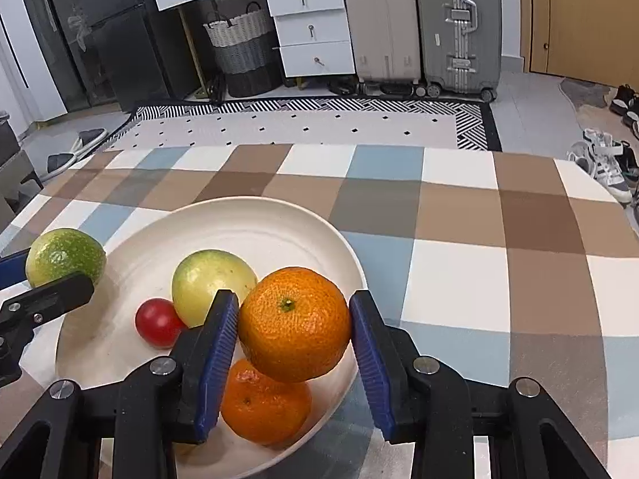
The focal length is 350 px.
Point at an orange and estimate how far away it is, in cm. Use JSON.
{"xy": [293, 318], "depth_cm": 10.0}
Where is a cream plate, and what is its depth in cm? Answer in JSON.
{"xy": [101, 346], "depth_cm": 19.5}
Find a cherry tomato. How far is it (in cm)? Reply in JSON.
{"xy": [158, 323], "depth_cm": 17.8}
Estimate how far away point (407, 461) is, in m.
0.122
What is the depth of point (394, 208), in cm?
25.1
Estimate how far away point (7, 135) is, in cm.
130.7
